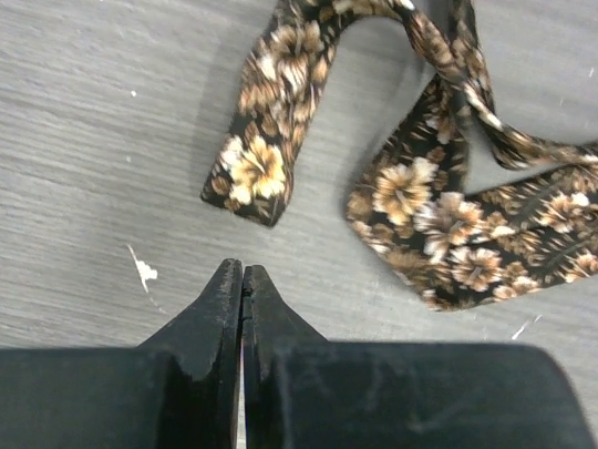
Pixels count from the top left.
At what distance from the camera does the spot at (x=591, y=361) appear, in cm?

26.6 centimeters

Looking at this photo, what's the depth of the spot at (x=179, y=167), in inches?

8.6 inches

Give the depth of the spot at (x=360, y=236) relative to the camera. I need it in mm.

237 millimeters

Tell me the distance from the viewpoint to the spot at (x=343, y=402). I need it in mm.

33 millimeters

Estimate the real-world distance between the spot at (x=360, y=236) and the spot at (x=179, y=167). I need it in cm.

9.3 centimeters

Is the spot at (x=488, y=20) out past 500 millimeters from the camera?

No

